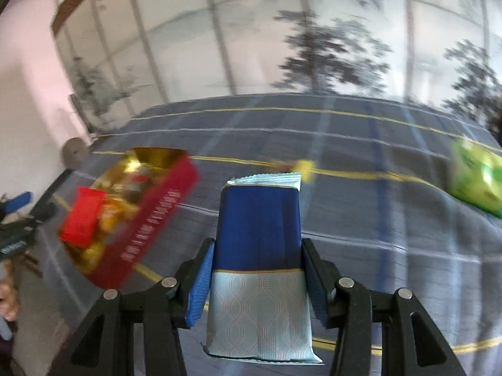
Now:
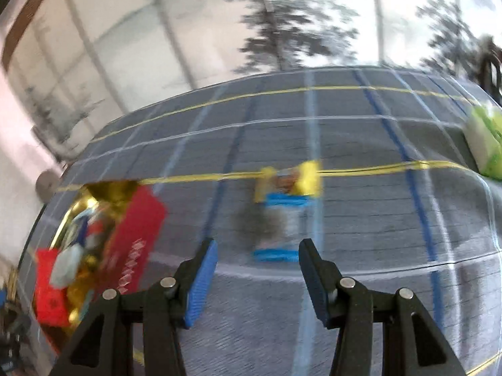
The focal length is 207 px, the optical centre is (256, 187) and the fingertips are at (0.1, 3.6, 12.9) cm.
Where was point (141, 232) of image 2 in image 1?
[175, 188]
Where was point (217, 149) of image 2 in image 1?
[243, 143]
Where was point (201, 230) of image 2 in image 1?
[221, 193]
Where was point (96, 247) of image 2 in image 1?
[136, 192]
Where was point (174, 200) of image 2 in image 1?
[205, 172]
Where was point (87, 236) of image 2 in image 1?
[130, 184]
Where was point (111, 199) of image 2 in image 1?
[152, 164]
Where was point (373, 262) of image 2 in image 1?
[333, 230]
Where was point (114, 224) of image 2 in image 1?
[151, 181]
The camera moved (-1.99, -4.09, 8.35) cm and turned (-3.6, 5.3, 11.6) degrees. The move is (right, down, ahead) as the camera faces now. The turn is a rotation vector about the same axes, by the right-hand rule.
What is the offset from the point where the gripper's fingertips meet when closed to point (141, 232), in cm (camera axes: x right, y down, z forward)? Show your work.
Match in image 1: (175, 188)
Lens distortion: too large to triangulate
Estimated depth ~ 18.6 cm
Right of the camera ~ -11.9 cm
Down from the camera ~ 4.7 cm
From the fingertips = (right, down, depth) - fingertips = (-11.9, 4.7, 18.6) - (0.1, 3.6, 12.9) = (-12.0, 1.1, 5.7) cm
Between the fingers? no
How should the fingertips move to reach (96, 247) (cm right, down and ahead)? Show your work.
Match in image 1: (136, 192)
Lens distortion: too large to triangulate
Estimated depth ~ 17.7 cm
Right of the camera ~ -18.4 cm
Down from the camera ~ 6.9 cm
From the fingertips = (right, down, depth) - fingertips = (-18.4, 6.9, 17.7) - (0.1, 3.6, 12.9) = (-18.5, 3.3, 4.8) cm
Between the fingers? no
